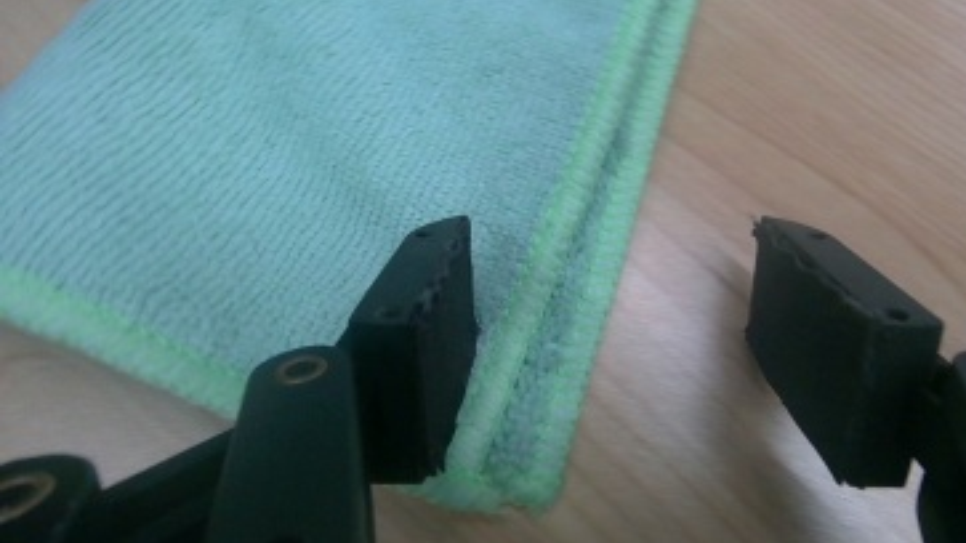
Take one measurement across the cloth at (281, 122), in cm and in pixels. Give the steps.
True span ≈ 11.9 cm
Edge pixels: (40, 54), (631, 221)
Span in the image = √((631 − 40)² + (221 − 54)²) = 614 px
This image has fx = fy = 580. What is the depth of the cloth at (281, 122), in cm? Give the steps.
Depth = focal length × true span / span in the image = 580 × 11.9 / 614 = 11.2 cm
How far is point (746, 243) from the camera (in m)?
0.12
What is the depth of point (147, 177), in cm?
10.3
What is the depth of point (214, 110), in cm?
11.1
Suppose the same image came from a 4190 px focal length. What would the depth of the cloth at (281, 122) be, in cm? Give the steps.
Depth = focal length × true span / span in the image = 4190 × 11.9 / 614 = 81.2 cm
